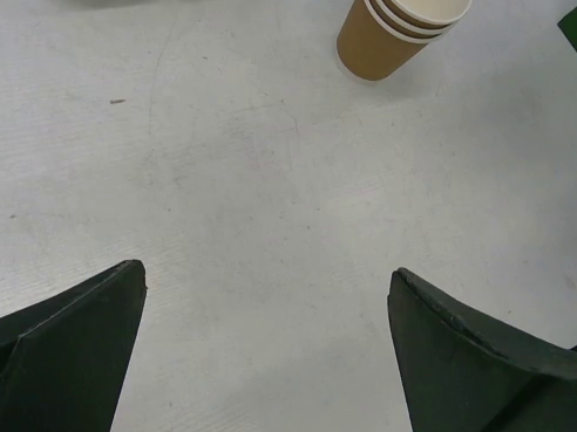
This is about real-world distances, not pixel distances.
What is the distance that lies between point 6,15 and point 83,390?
0.39m

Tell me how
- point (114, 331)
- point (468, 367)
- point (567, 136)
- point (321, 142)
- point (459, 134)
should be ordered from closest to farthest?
point (468, 367) < point (114, 331) < point (321, 142) < point (459, 134) < point (567, 136)

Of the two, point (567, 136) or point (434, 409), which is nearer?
point (434, 409)

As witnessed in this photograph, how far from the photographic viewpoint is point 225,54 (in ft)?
1.40

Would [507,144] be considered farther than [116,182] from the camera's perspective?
Yes

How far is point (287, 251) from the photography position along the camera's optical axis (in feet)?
1.29

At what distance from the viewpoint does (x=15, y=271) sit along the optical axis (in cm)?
32.5

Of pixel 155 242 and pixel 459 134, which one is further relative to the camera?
pixel 459 134

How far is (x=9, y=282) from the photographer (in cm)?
32.2

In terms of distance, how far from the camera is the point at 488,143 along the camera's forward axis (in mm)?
494

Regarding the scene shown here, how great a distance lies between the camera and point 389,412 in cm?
38.1

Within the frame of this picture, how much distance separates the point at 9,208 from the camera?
1.098 ft

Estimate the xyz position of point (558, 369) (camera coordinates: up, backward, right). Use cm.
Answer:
(-2.4, -7.0, 4.1)

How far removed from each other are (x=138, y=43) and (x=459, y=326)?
39.2 cm

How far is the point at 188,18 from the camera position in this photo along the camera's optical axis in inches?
16.76

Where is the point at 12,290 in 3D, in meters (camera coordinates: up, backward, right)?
(-0.053, -0.320, -0.196)

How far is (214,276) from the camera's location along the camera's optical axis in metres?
0.37

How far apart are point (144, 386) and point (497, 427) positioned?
306mm

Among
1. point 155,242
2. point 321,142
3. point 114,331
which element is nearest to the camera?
point 114,331

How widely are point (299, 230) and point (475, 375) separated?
0.32 meters

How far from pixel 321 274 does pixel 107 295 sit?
0.29 m

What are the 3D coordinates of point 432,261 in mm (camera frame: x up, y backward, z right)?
(-43, -433, 134)

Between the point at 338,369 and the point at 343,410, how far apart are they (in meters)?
0.03
